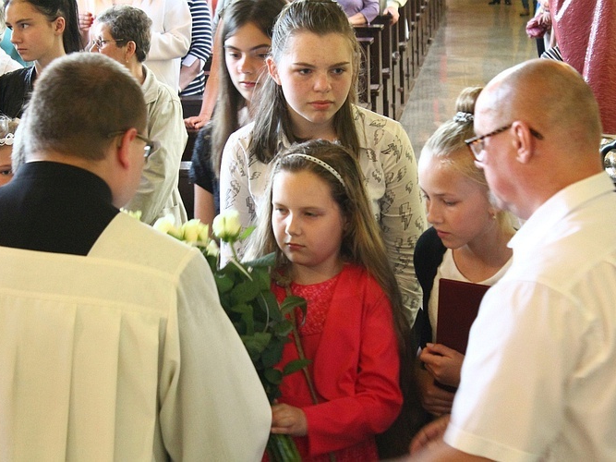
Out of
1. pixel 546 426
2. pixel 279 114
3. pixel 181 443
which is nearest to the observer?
pixel 546 426

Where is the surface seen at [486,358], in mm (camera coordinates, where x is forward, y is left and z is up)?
(1398, -303, -216)

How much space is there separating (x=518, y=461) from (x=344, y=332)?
2.75 ft

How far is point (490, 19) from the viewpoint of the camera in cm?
1681

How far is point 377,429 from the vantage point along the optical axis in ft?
6.84

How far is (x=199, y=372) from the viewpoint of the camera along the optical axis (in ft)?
5.19

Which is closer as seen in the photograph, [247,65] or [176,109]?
[247,65]

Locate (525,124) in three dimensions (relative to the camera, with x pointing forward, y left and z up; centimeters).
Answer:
(152, -40, 20)

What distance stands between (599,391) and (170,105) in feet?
8.68

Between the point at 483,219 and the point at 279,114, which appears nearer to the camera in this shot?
the point at 483,219

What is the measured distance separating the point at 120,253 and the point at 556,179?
81cm

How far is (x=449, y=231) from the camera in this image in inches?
85.0

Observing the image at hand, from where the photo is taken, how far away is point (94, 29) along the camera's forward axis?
3.92 meters

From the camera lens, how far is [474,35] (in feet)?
48.1

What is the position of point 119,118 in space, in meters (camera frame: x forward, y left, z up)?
(1.53, 0.35, 0.21)

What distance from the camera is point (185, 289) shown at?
60.9 inches

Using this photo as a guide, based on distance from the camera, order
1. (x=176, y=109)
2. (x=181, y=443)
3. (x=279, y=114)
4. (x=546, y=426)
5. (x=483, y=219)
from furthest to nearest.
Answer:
(x=176, y=109) > (x=279, y=114) > (x=483, y=219) > (x=181, y=443) > (x=546, y=426)

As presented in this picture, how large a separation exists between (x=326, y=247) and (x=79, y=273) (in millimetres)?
857

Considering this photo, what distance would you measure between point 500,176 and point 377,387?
0.76 metres

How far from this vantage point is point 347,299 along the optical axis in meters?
2.21

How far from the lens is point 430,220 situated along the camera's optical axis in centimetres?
218

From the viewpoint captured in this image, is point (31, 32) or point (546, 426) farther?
point (31, 32)

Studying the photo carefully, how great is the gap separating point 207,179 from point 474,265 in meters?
1.11
